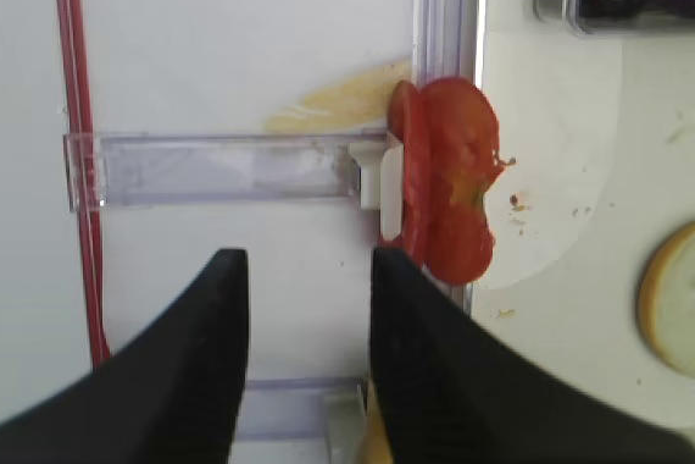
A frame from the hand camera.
Question: Which way is the tomato slices at (445, 175) from the fingertips, left or right, and how far?
Answer: 0.059 m right

Question: Robot, how far forward along the tool axis is the tomato slices at (445, 175) from your fingertips?
Answer: 0.129 m

